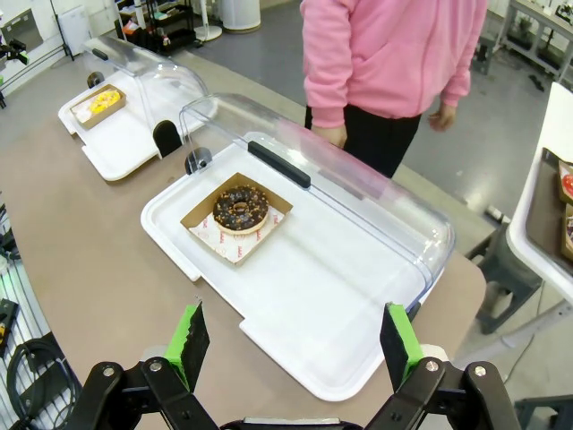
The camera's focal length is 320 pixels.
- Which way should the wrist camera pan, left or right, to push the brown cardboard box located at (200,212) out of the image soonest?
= right
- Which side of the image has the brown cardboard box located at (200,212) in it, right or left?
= left
